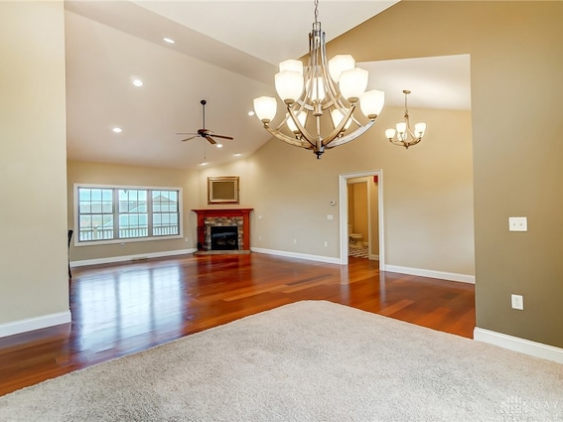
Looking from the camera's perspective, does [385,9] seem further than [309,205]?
No

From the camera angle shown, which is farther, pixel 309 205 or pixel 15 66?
pixel 309 205

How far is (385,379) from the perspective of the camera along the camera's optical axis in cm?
206

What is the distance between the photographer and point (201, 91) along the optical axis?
17.5 feet

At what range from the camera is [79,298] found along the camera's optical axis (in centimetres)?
448

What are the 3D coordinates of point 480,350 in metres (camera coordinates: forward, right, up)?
(2.46, 1.70, -1.19)

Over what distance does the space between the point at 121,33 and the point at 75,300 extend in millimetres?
3701

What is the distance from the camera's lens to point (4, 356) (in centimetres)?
263

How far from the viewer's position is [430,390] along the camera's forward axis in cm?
192

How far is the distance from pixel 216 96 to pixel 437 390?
5428mm

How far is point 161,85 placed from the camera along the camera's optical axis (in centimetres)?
498

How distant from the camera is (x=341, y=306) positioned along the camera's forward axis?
3.71m

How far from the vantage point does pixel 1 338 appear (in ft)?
9.83

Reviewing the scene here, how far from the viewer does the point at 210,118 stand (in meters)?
6.28

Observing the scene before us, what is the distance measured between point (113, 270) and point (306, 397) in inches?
239

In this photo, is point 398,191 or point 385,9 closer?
point 385,9

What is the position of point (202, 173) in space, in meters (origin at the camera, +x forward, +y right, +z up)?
(9.69, -2.58, 1.23)

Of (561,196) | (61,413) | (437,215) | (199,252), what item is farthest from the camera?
(199,252)

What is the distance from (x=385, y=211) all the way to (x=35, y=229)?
5.42 m

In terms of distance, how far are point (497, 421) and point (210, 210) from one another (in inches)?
332

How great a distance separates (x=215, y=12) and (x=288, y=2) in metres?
0.76

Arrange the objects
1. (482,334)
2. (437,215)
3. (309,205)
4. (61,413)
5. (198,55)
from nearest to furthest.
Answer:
(61,413) < (482,334) < (198,55) < (437,215) < (309,205)

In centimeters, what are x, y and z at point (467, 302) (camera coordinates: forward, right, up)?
(383, 247, -122)
